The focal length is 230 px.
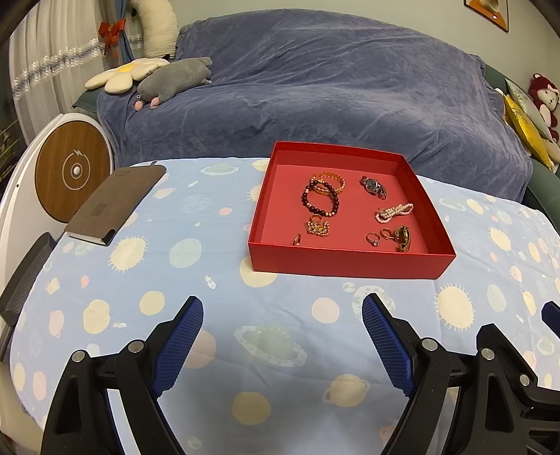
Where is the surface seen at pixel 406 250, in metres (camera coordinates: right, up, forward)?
(0.166, -0.028, 0.268)

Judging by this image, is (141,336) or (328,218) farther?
(328,218)

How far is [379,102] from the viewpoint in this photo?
777mm

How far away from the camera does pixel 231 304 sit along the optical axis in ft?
0.760

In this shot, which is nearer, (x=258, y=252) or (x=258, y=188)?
(x=258, y=252)

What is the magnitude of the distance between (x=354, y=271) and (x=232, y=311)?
0.456 ft

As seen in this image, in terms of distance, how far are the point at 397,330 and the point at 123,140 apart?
3.993ft

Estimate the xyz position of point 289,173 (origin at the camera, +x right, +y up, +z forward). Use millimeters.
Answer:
(16, 96, 399)

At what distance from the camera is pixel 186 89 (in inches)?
36.97

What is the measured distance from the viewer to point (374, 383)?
6.50 inches

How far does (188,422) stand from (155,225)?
0.277 meters

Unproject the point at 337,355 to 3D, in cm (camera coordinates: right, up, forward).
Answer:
(5.5, -12.2, 19.0)

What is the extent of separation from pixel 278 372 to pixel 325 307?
0.084 meters

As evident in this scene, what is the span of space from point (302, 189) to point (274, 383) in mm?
284

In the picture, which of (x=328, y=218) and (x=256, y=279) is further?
(x=328, y=218)

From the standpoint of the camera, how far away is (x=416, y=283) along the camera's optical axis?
0.791 feet

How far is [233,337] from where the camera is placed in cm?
20.5

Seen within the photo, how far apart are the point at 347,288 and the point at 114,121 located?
47.51 inches

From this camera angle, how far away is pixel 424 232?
11.36 inches

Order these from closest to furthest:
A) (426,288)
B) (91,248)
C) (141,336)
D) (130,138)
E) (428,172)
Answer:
(141,336), (426,288), (91,248), (428,172), (130,138)

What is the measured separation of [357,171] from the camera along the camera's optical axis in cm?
40.8

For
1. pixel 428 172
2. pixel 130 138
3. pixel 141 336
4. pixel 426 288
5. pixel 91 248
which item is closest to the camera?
pixel 141 336

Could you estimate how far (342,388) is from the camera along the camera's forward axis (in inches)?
6.54
